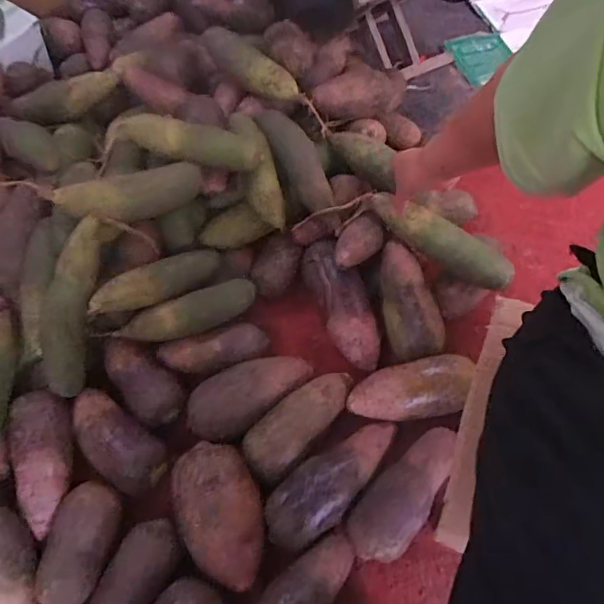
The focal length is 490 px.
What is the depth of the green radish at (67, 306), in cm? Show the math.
Edge pixels: (87, 216), (64, 398)
Physical size ≈ 23.0 cm
Size in the image = √((87 - 64)² + (398 - 216)²) = 183 px
Distance from the camera = focal length × physical size / size in the image = 490 × 23.0 / 183 = 61.6 cm
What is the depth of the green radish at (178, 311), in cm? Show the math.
Edge pixels: (113, 336), (253, 283)
Physical size ≈ 20.3 cm
Size in the image = √((253 - 113)² + (336 - 283)²) = 150 px
Distance from the camera = focal length × physical size / size in the image = 490 × 20.3 / 150 = 66.3 cm
